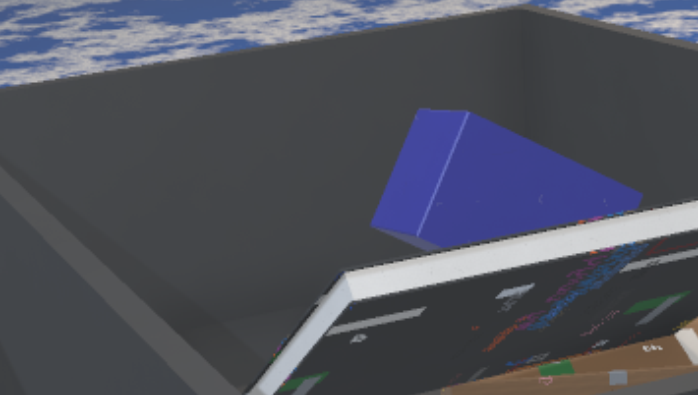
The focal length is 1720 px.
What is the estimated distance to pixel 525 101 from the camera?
1125mm

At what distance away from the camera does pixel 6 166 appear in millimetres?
1000

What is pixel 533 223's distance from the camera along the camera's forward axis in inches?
31.25

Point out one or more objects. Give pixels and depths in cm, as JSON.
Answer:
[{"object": "box", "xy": [486, 185], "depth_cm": 78.4}, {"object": "book", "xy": [531, 297], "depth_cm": 59.3}]

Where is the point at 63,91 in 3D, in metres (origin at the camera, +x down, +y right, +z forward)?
(-0.063, -0.167, 1.004)

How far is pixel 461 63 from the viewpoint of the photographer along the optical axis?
1.104 metres

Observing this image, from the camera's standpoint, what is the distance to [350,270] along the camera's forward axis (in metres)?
0.536

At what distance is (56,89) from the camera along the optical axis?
100.2cm

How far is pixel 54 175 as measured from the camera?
1.013 m

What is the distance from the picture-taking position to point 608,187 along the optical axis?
80.7cm
